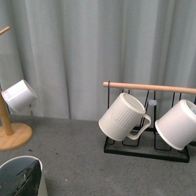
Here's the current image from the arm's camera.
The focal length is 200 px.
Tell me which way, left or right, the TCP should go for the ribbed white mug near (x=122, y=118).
Right
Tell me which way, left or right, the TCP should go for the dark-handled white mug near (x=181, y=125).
Right
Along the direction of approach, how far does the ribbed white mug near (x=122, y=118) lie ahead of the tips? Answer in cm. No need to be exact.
Roughly 32 centimetres
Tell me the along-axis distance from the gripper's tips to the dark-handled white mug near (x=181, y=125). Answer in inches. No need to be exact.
Roughly 12 inches
